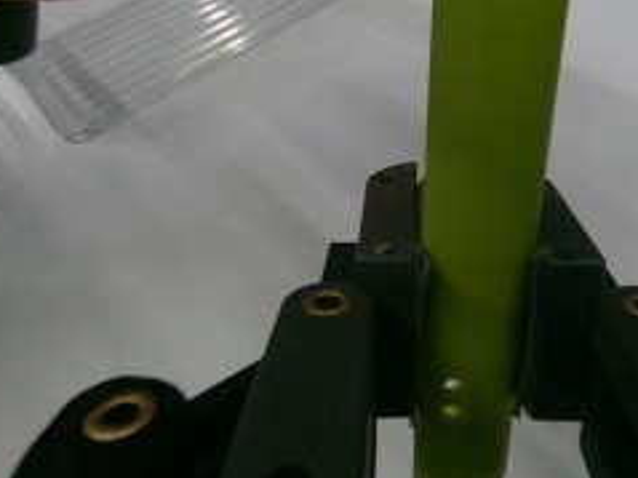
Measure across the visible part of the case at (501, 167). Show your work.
True size ≈ 1.5 cm
Edges: (426, 164), (546, 170)
Apparent size = sqrt((546 - 426)^2 + (170 - 164)^2) = 120 px
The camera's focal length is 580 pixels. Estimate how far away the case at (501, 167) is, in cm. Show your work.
Depth = focal length * true size / apparent size = 580 * 1.5 / 120 = 7.2 cm
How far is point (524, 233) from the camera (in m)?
0.07
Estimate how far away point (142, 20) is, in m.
0.32
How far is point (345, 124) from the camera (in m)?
0.25
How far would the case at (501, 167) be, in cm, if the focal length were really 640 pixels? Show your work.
Depth = focal length * true size / apparent size = 640 * 1.5 / 120 = 8.0 cm
